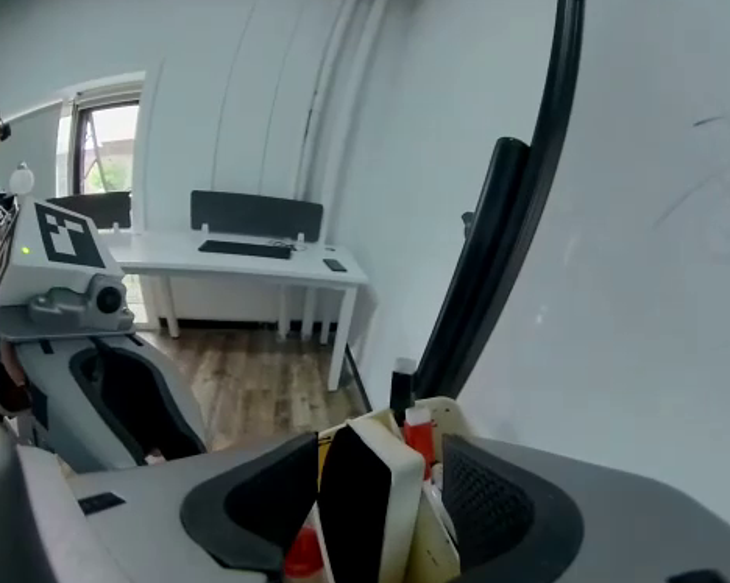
From pixel [230, 438], how far is pixel [306, 426]?
Options: 0.160 metres | 0.251 metres | 0.393 metres
0.393 metres
How far does the camera sit from pixel [294, 304]?
Options: 2.858 metres | 1.700 metres
1.700 metres
Distance of pixel [453, 204] from the lens?
Options: 1.275 metres | 0.695 metres | 0.207 metres | 0.379 metres
0.695 metres
Now find how far pixel [294, 304] is from pixel [453, 204].
Options: 2.900 metres | 1.330 metres | 6.324 metres
1.330 metres
